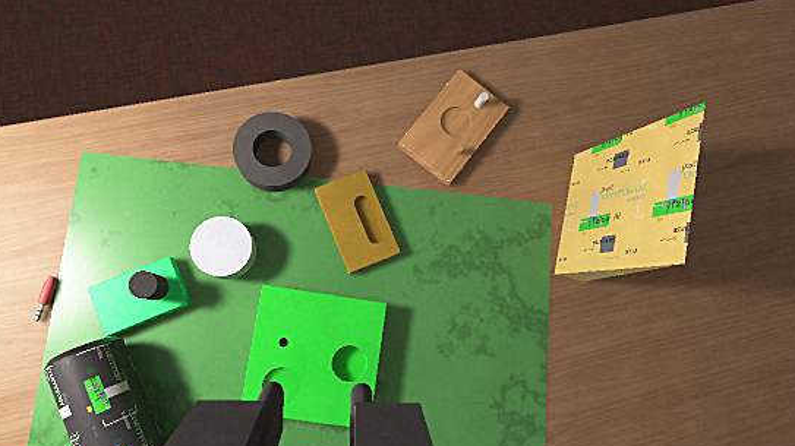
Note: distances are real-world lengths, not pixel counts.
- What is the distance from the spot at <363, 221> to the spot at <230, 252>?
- around 11cm
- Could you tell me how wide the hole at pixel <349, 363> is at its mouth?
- around 3cm
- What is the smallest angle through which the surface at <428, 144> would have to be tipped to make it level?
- around 0 deg
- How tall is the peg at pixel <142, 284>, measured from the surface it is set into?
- around 3cm
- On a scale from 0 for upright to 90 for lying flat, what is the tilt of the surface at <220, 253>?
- around 90 deg
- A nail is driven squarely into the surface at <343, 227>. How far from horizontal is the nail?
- around 90 deg
